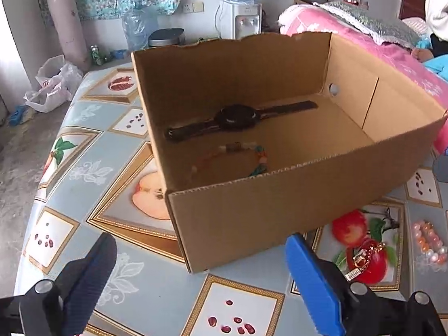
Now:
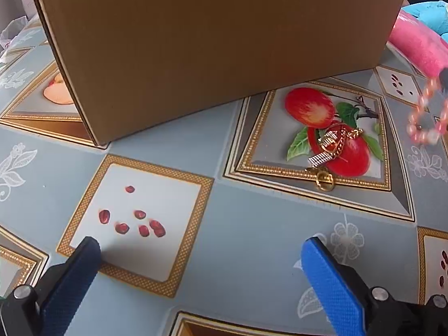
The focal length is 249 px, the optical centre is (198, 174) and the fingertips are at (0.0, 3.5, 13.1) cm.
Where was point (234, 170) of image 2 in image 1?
[298, 288]
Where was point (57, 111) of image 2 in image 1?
[153, 225]
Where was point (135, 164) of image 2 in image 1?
[230, 284]
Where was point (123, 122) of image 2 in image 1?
[219, 259]
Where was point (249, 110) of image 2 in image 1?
[307, 238]
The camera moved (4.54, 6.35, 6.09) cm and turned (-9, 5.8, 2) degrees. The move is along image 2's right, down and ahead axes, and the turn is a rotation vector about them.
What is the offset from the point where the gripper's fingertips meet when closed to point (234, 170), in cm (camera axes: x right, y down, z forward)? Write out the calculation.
Match in image 1: (298, 288)
Lens distortion: too large to triangulate
Estimated depth ~ 13.6 cm
Right of the camera = (x - centre x) * depth / focal length = (234 - 198) * 13.6 / 249 = 2.0 cm
Down from the camera = (y - centre y) * depth / focal length = (170 - 174) * 13.6 / 249 = -0.2 cm
From the fingertips = (right, down, depth) - fingertips = (2.0, -0.2, 13.6) - (0.0, 3.5, 13.1) = (2.0, -3.7, 0.5) cm
Is that point where the fingertips would close? no
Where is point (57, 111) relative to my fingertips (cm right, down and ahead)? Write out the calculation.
Match in image 1: (153, 225)
Lens distortion: too large to triangulate
Estimated depth ~ 16.8 cm
Right of the camera ~ -11.1 cm
Down from the camera ~ -4.9 cm
From the fingertips = (right, down, depth) - fingertips = (-11.1, -4.9, 16.8) - (0.0, 3.5, 13.1) = (-11.1, -8.4, 3.7) cm
Is that point where the fingertips would close? no
